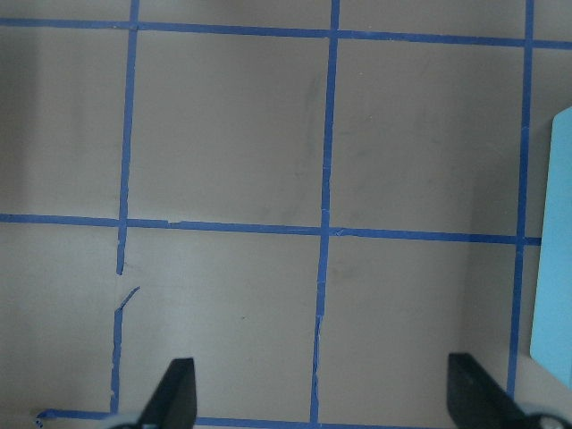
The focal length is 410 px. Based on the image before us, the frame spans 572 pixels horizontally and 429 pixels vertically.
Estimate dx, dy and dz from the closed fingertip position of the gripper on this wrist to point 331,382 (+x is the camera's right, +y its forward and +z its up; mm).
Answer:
(38, 349, -150)

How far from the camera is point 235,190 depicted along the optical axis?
50.5cm

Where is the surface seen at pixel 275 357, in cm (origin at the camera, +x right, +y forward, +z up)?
(-1.9, 50.8, -17.9)

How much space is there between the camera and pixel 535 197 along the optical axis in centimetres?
50.4

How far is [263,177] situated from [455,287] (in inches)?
10.68

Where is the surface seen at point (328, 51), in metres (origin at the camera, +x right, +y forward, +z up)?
(0.045, 0.502, 0.195)

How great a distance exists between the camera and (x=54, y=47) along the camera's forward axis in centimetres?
50.2

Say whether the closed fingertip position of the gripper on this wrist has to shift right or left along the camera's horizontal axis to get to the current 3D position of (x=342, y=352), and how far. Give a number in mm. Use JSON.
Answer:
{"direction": "right", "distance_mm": 52}

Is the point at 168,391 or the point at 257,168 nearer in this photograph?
the point at 168,391

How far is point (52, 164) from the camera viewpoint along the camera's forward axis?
1.657ft

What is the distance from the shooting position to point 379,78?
1.646 ft

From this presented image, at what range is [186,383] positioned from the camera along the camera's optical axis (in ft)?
0.43

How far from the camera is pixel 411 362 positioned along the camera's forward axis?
508mm

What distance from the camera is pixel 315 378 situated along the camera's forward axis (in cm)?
50.9

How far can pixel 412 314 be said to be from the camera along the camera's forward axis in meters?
0.51

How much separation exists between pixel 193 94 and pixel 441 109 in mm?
303

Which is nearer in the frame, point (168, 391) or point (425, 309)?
point (168, 391)

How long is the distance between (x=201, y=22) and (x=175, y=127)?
13.1cm

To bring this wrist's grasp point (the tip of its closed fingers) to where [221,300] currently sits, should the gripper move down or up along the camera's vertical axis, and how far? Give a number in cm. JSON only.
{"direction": "down", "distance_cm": 4.9}

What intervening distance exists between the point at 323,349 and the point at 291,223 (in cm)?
16.0

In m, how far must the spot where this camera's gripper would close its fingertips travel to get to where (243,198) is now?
0.36

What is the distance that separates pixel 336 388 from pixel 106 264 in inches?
12.64

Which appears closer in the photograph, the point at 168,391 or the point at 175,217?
the point at 168,391

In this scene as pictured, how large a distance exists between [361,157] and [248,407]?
338 millimetres

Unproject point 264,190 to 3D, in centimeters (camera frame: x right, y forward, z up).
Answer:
(-3.2, 50.5, 2.6)
